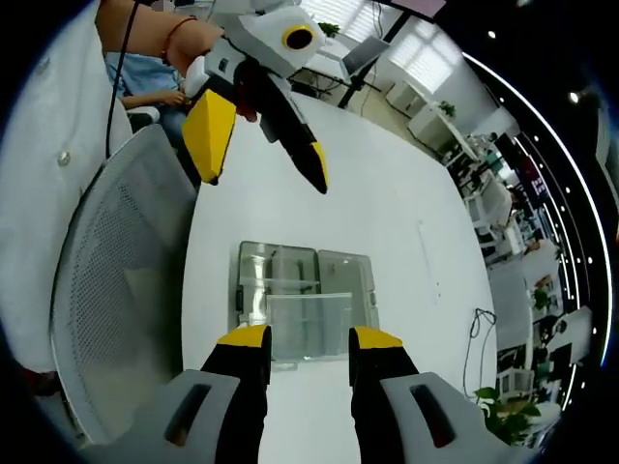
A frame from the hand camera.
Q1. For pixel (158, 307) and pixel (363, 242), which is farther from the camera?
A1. Pixel (363, 242), it's more distant.

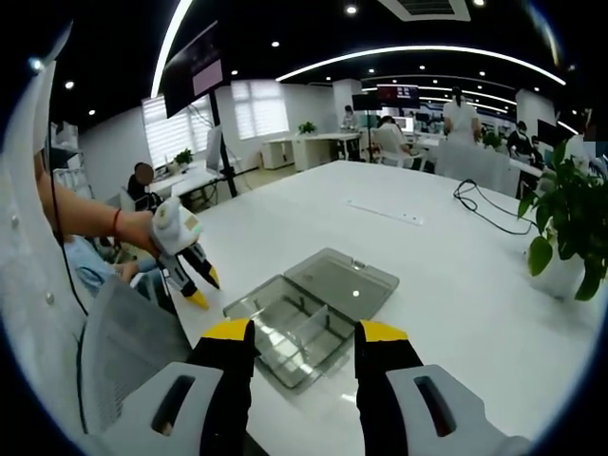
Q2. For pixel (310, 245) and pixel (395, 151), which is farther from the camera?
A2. Pixel (395, 151), it's more distant.

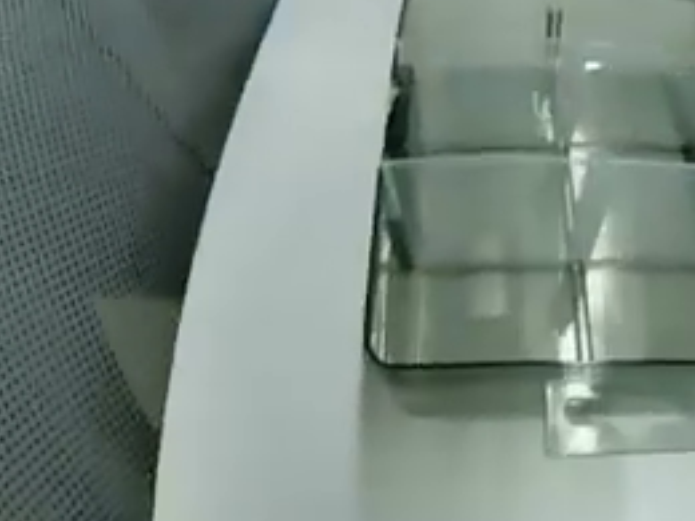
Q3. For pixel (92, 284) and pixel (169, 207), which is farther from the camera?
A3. Pixel (169, 207), it's more distant.

